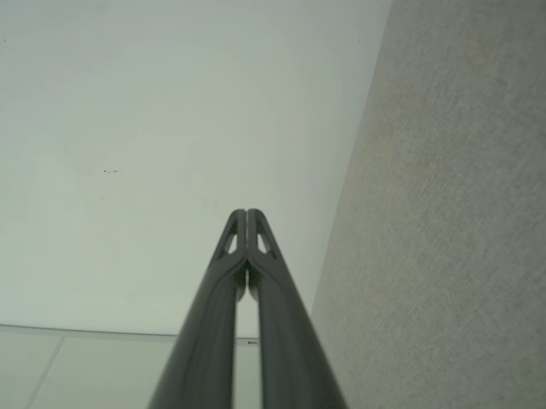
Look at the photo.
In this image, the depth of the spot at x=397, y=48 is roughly 26 centimeters.
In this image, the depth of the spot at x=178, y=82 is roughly 51 centimeters.
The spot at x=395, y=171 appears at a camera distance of 26 centimeters.
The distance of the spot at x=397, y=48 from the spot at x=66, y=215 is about 79 centimeters.
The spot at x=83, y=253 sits 71 centimeters from the camera.
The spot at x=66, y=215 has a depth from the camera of 67 centimeters.
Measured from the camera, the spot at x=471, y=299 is 18 centimeters away.
